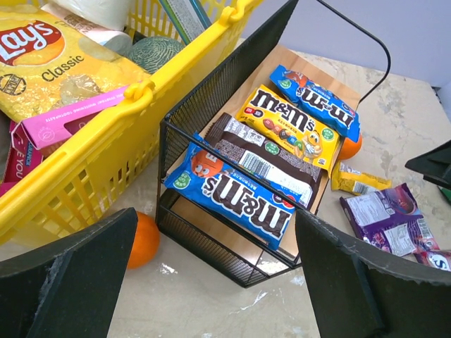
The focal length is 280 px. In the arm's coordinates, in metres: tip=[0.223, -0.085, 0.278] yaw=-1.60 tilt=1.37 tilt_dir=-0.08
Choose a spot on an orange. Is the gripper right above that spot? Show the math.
Orange: at (146, 242)
Where the gripper would land: (170, 284)
Error right in the picture ≈ -0.038 m
Error up in the picture ≈ 0.040 m
Picture right, in the arm's axes = (cos(yaw), sin(yaw)) = (cos(-1.60), sin(-1.60)) = (-0.029, -1.000)
Picture up, in the arm's axes = (-sin(yaw), cos(yaw)) = (1.000, -0.029)
Move = error right × picture right + error up × picture up = -0.038 × (-0.029, -1.000) + 0.040 × (1.000, -0.029) = (0.041, 0.037) m
Goal = tip + move = (0.223, -0.085) + (0.041, 0.037) = (0.264, -0.048) m
Length of the move = √(0.041² + 0.037²) = 0.055 m
Lined up (within 0.02 m)? 0.055 ≥ 0.02, so no
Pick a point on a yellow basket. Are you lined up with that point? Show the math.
Yellow basket: at (111, 135)
Where the gripper would land: (170, 284)
Error right in the picture ≈ -0.069 m
Error up in the picture ≈ 0.069 m
Picture right, in the arm's axes = (cos(yaw), sin(yaw)) = (cos(-1.60), sin(-1.60)) = (-0.029, -1.000)
Picture up, in the arm's axes = (-sin(yaw), cos(yaw)) = (1.000, -0.029)
Move = error right × picture right + error up × picture up = -0.069 × (-0.029, -1.000) + 0.069 × (1.000, -0.029) = (0.071, 0.067) m
Goal = tip + move = (0.223, -0.085) + (0.071, 0.067) = (0.294, -0.018) m
Length of the move = √(0.071² + 0.067²) = 0.098 m
Lined up (within 0.02 m)? 0.098 ≥ 0.02, so no
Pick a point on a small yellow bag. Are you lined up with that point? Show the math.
Small yellow bag: at (53, 68)
Where the gripper would land: (170, 284)
Error right in the picture ≈ -0.167 m
Error up in the picture ≈ 0.207 m
Picture right, in the arm's axes = (cos(yaw), sin(yaw)) = (cos(-1.60), sin(-1.60)) = (-0.029, -1.000)
Picture up, in the arm's axes = (-sin(yaw), cos(yaw)) = (1.000, -0.029)
Move = error right × picture right + error up × picture up = -0.167 × (-0.029, -1.000) + 0.207 × (1.000, -0.029) = (0.212, 0.161) m
Goal = tip + move = (0.223, -0.085) + (0.212, 0.161) = (0.435, 0.076) m
Length of the move = √(0.212² + 0.161²) = 0.266 m
Lined up (within 0.02 m)? 0.266 ≥ 0.02, so no
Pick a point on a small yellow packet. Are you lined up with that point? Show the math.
Small yellow packet: at (348, 179)
Where the gripper would land: (170, 284)
Error right in the picture ≈ 0.313 m
Error up in the picture ≈ 0.194 m
Picture right, in the arm's axes = (cos(yaw), sin(yaw)) = (cos(-1.60), sin(-1.60)) = (-0.029, -1.000)
Picture up, in the arm's axes = (-sin(yaw), cos(yaw)) = (1.000, -0.029)
Move = error right × picture right + error up × picture up = 0.313 × (-0.029, -1.000) + 0.194 × (1.000, -0.029) = (0.185, -0.319) m
Goal = tip + move = (0.223, -0.085) + (0.185, -0.319) = (0.408, -0.404) m
Length of the move = √(0.185² + (-0.319)²) = 0.369 m
Lined up (within 0.02 m)? 0.369 ≥ 0.02, so no
